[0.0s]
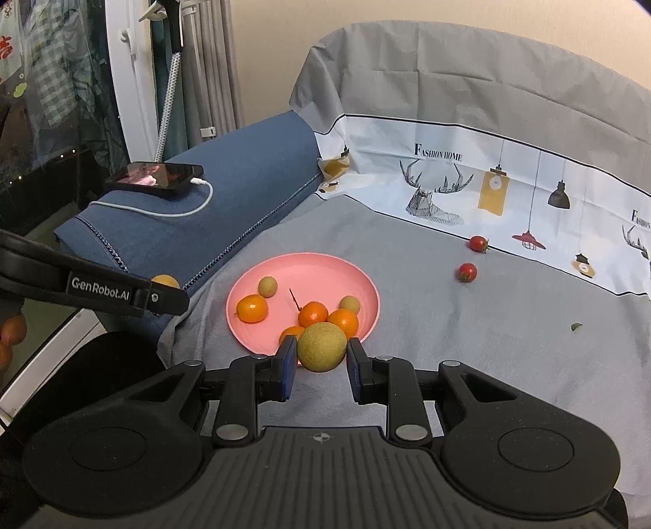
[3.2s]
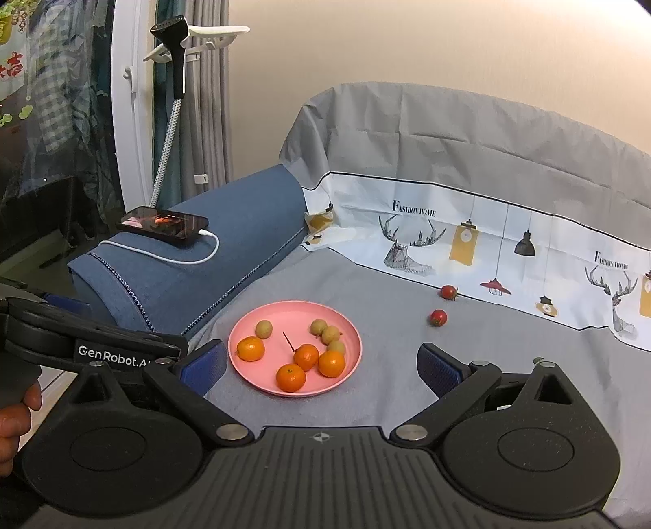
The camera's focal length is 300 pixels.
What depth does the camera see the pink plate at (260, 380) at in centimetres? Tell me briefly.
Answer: The pink plate at (260, 380) sits about 40.0 centimetres away.
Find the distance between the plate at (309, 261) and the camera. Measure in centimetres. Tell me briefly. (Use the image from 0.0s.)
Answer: Depth: 46.6 centimetres.
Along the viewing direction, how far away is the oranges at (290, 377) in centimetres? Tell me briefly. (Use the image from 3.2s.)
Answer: Looks like 37.9 centimetres.
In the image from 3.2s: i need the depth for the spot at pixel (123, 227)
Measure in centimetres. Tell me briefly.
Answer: Estimated at 42.1 centimetres.
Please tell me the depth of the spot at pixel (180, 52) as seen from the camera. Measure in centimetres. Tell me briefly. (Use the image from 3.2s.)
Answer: Its depth is about 62.7 centimetres.
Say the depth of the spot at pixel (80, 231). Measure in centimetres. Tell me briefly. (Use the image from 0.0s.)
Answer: Roughly 29.2 centimetres.
